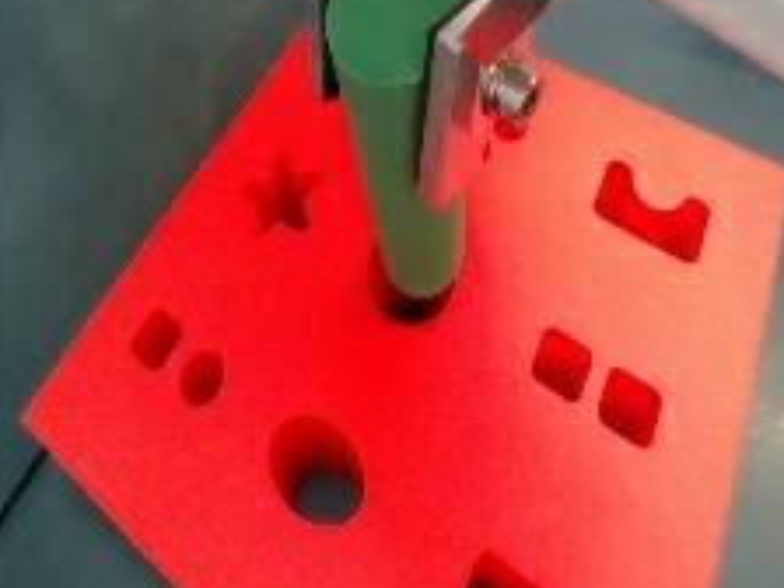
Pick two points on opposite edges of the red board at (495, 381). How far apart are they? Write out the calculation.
Real span ≈ 24.4 cm
Edges: (102, 307), (742, 429)
Apparent span = √((742 - 102)² + (429 - 307)²) = 652 px
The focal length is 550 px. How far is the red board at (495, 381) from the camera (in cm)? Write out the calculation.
Distance = focal length · real span / apparent span = 550 · 24.4 / 652 = 20.6 cm
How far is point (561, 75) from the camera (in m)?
0.263
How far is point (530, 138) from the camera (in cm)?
24.8
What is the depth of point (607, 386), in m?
0.207
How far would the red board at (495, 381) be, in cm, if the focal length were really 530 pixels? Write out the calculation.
Distance = focal length · real span / apparent span = 530 · 24.4 / 652 = 19.8 cm
